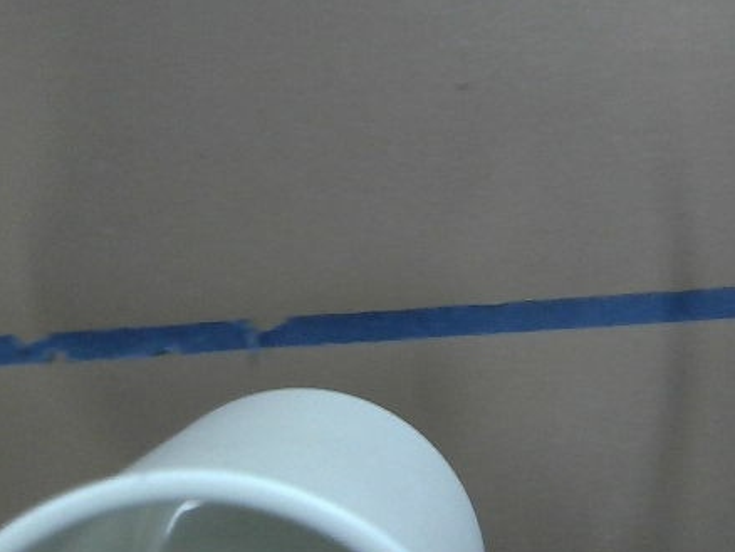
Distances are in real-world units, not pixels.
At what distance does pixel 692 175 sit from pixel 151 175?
0.559 ft

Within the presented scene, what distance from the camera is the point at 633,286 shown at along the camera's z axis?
239 mm

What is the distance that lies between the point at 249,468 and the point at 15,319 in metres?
0.15

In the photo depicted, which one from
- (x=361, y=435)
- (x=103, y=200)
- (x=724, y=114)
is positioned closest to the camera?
(x=361, y=435)

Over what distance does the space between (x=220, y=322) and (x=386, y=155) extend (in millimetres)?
75

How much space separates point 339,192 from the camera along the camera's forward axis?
0.24 meters

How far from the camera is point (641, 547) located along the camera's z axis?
24.4 cm

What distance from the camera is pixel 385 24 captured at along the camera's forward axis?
0.24 m

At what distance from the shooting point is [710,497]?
0.24 metres

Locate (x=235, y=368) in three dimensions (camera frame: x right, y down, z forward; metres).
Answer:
(-0.042, 0.029, 0.252)

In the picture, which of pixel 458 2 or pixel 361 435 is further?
pixel 458 2

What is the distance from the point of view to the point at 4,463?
0.855ft

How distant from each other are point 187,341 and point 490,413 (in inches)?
3.89

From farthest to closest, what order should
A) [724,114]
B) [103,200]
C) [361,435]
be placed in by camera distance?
1. [103,200]
2. [724,114]
3. [361,435]

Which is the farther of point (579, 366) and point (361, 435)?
point (579, 366)

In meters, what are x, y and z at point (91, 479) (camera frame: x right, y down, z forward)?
(-0.088, 0.064, 0.259)

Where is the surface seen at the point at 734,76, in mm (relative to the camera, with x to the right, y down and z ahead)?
(114, -62, 231)

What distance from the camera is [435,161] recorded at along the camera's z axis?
24.2 centimetres

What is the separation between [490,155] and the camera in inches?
9.45

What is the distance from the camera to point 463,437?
0.25 m

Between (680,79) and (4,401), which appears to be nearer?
(680,79)

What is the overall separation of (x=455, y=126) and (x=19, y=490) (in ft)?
0.60
